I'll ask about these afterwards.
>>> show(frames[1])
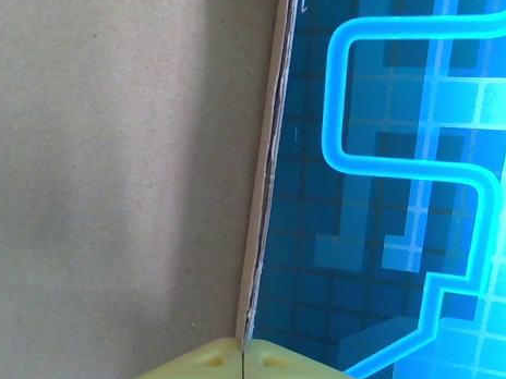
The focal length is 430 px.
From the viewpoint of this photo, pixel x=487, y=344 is 39.6 cm away.
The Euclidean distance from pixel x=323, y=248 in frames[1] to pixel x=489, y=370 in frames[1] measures 19.2 cm.
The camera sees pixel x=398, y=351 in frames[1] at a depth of 42.1 cm.
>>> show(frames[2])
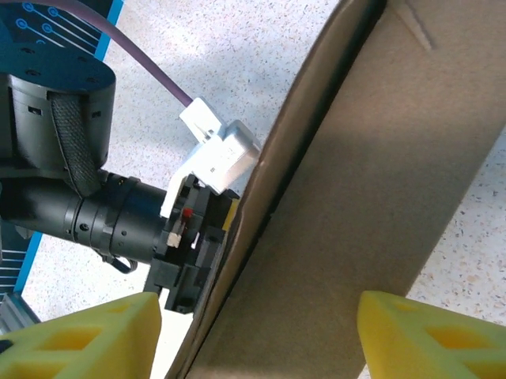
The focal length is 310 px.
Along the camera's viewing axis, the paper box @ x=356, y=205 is 9.3 cm out.
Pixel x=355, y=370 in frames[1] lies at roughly 43.9 cm from the camera.
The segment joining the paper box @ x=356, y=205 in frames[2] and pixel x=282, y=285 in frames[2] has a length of 3.4 cm.
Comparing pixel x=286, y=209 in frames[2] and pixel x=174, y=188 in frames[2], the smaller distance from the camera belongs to pixel x=286, y=209 in frames[2].
